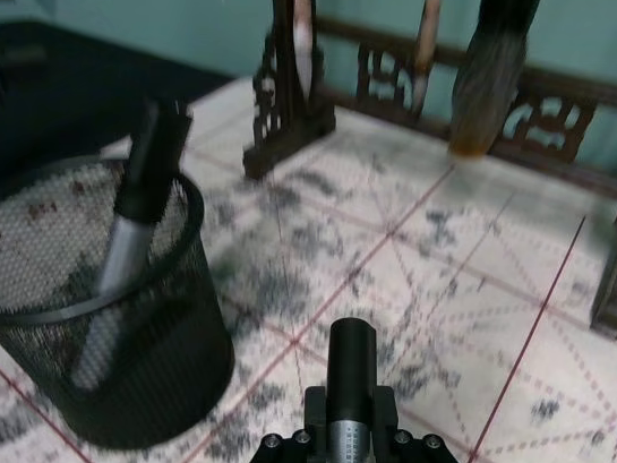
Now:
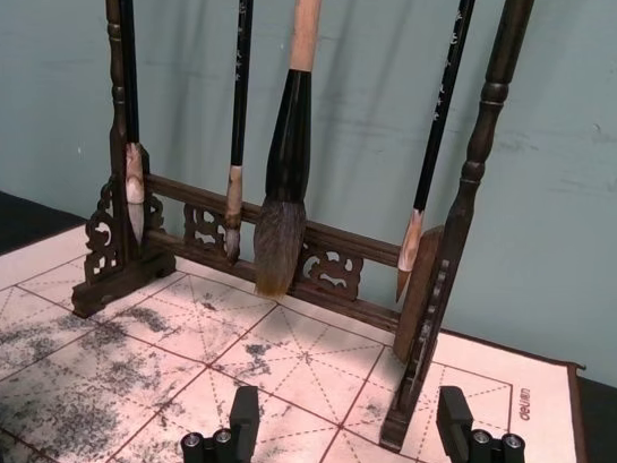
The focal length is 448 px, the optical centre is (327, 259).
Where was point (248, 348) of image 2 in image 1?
[429, 215]
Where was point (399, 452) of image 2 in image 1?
[616, 339]
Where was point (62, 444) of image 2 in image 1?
[264, 306]
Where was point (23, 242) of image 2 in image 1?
[183, 104]
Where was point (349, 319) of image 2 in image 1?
[538, 184]
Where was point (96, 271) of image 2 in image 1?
[264, 130]
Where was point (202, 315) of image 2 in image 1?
[372, 178]
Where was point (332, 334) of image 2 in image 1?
[520, 201]
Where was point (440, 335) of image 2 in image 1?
out of view
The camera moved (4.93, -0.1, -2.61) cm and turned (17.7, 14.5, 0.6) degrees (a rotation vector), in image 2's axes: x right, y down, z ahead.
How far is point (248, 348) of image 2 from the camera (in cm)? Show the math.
Same point in image 1: (429, 215)
Lens distortion: small
With the camera's turn undone = (429, 215) rotated by (-17.7, -14.5, -0.6) degrees = (314, 355)
Shift in x = 314 − 248 = 66 px
Pixels from centre = 314 − 327 = -13 px
Depth = (focal length × move right − pixels from centre × move ahead) / shift = (448 × 4.93 − (-13) × (-2.61)) / 66 = (2208.64 − 33.93) / 66 = 2174.71 / 66 = 33.0 cm
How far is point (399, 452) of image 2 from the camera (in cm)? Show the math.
Same point in image 1: (616, 339)
Lens distortion: small
With the camera's turn undone = (616, 339) rotated by (-17.7, -14.5, -0.6) degrees = (496, 473)
Shift in x = 496 − 399 = 97 px
Pixels from centre = 496 − 327 = 169 px
Depth = (focal length × move right − pixels from centre × move ahead) / shift = (448 × 4.93 − 169 × (-2.61)) / 97 = (2208.64 − (-441.09)) / 97 = 2649.73 / 97 = 27.3 cm
